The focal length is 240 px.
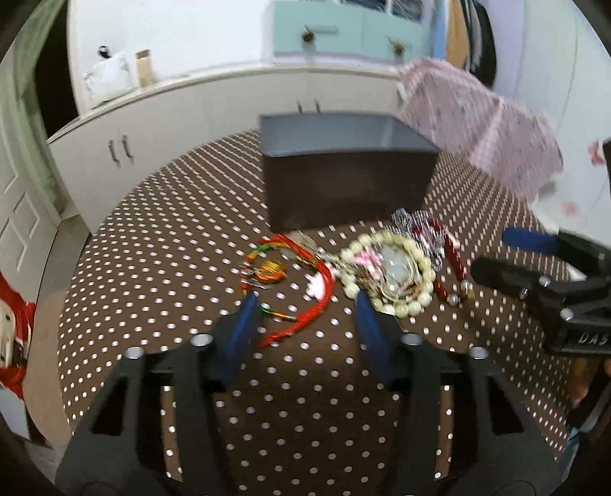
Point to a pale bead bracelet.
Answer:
(390, 267)

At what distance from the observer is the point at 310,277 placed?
157mm

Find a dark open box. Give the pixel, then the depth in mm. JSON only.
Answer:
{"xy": [348, 168], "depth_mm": 153}

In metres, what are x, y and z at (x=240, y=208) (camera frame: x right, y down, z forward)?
(-0.059, -0.025, 0.206)

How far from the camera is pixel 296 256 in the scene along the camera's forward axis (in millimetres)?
169

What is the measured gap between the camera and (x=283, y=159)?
0.14 m

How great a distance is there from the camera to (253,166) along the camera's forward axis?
0.851 feet

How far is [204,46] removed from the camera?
0.79m

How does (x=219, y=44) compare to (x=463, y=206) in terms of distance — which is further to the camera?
(x=219, y=44)

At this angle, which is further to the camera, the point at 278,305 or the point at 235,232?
the point at 235,232

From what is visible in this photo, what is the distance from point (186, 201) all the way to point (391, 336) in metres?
0.21

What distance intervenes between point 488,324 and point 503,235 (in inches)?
3.14

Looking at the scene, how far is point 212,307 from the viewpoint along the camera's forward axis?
0.14 metres

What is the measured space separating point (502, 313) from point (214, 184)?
29.3 cm

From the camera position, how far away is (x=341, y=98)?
79.0 cm

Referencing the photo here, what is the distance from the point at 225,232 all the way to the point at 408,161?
0.15 metres

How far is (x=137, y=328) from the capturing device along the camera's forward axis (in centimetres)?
12.0

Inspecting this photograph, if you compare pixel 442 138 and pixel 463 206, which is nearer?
pixel 463 206

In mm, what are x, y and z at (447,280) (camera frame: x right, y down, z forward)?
(106, 34, 155)
